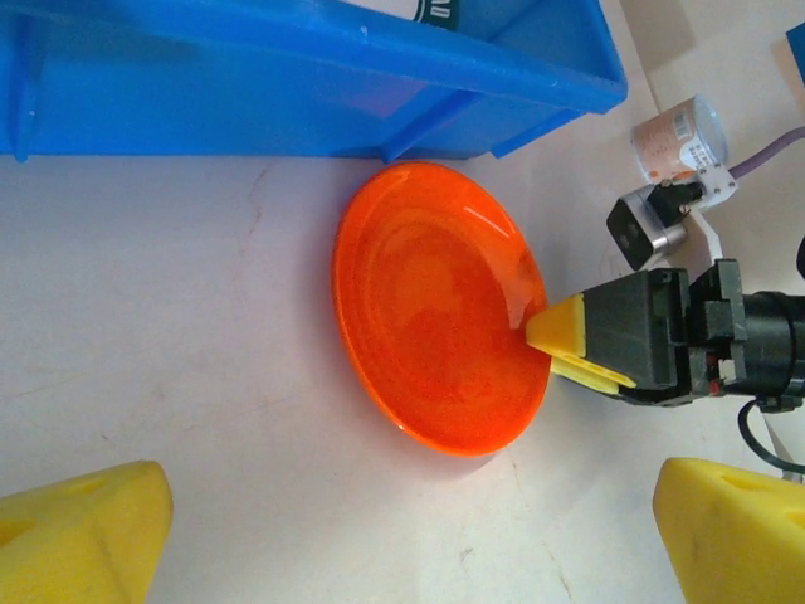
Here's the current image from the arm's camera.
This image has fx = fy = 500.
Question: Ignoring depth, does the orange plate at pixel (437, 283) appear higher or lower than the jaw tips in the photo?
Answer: higher

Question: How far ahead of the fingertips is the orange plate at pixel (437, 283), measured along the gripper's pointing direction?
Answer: 0.172 metres

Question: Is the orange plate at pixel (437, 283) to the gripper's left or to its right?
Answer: right

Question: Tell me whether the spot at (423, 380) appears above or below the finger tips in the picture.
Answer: above

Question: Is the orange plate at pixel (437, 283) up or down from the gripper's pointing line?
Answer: down

